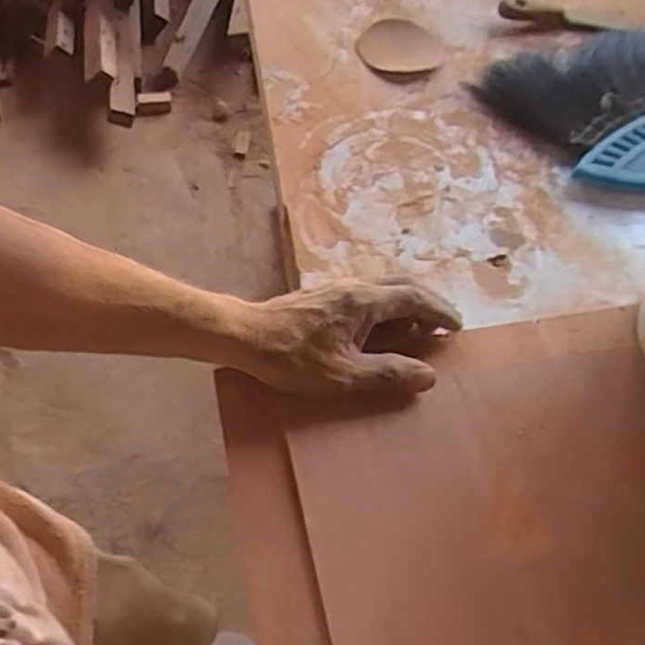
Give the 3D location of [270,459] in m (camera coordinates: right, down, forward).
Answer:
(-0.034, 0.090, 0.463)

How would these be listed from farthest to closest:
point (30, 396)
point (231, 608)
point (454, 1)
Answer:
point (30, 396), point (231, 608), point (454, 1)

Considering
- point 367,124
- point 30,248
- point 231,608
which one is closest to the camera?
point 30,248

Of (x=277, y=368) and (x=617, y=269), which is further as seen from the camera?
(x=617, y=269)

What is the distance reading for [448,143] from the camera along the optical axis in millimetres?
675

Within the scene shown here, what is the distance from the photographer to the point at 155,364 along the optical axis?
1403mm

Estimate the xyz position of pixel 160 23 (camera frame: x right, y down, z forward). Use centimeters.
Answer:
(-46.5, -85.8, 201.2)

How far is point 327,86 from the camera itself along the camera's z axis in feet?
2.325

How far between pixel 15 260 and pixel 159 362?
1015mm

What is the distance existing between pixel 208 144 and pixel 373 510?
162.8 centimetres

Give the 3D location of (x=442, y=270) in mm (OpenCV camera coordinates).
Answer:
(99, -43, 589)

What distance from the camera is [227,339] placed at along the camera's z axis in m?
0.455

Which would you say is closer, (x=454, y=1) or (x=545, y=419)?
(x=545, y=419)

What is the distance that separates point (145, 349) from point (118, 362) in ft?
3.310

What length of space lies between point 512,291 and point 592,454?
15.7 cm

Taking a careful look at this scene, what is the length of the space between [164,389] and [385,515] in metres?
1.025

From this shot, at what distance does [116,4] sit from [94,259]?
1700 mm

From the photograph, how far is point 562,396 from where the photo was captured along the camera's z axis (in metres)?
0.501

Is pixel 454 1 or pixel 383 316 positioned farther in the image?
pixel 454 1

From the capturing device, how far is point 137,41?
2.026 metres

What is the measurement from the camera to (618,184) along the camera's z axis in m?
0.648

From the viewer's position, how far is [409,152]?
66.3 cm

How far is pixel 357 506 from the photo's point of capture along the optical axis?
44.6cm
